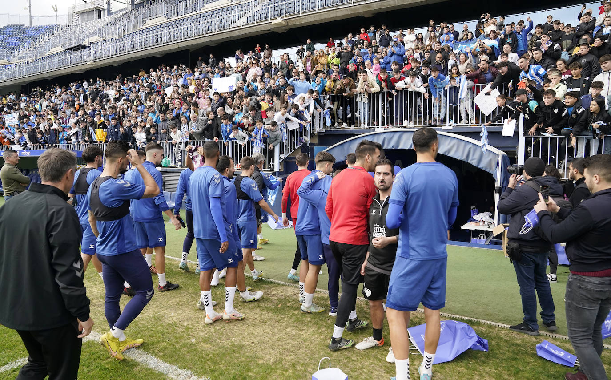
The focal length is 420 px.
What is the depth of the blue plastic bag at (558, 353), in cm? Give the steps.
Edges: (536, 345), (575, 364)
Physical span ≈ 39.7 cm
Span in the image = √((575 − 536)² + (364 − 345)²) = 43 px
Depth = focal length × physical span / span in the image = 420 × 39.7 / 43 = 387.8 cm
